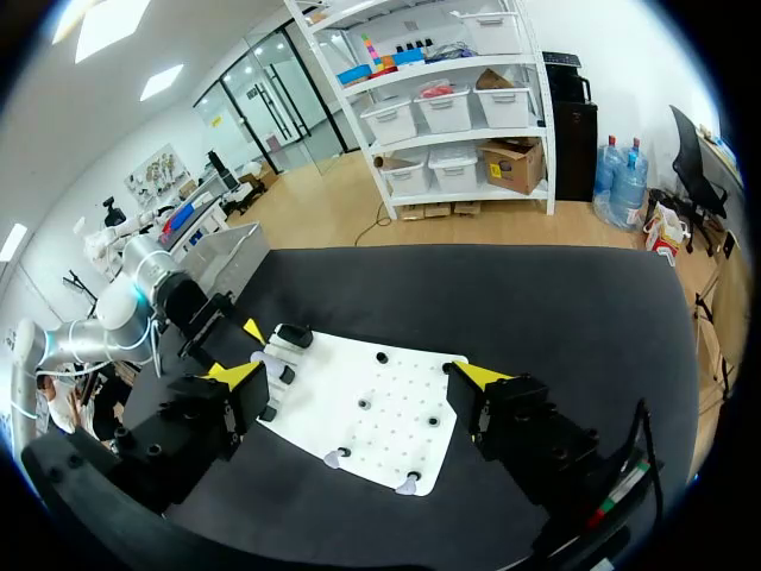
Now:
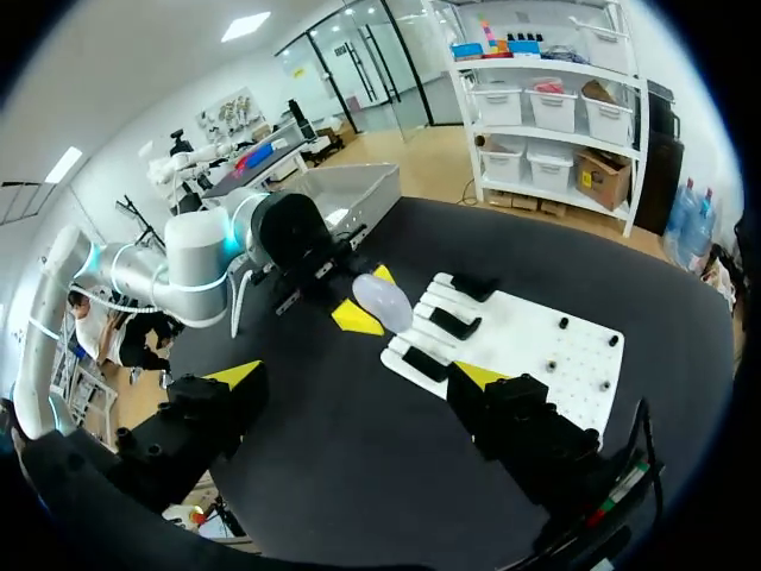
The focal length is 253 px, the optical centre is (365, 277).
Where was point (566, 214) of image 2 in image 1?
[482, 210]
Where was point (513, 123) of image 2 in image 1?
[407, 136]
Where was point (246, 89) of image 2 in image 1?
[169, 146]
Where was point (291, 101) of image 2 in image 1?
[211, 153]
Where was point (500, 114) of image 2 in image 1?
[393, 131]
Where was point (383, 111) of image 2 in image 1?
[298, 147]
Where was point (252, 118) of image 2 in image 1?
[177, 175]
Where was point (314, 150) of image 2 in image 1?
[238, 198]
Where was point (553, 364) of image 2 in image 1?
[364, 402]
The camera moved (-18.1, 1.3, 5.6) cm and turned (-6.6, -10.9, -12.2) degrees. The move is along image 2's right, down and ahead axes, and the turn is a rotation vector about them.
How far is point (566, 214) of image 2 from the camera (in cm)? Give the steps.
In image 1: (482, 210)
Lens distortion: too large to triangulate
Estimated depth ≈ 125.9 cm
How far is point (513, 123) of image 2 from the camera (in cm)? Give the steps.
In image 1: (407, 136)
Lens distortion: too large to triangulate
Estimated depth ≈ 105.4 cm
